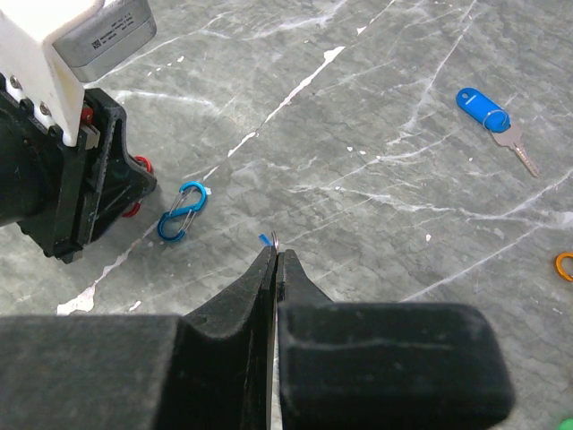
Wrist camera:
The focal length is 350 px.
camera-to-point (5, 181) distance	6.1 inches.
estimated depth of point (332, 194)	11.0 inches.
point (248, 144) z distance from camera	11.6 inches.
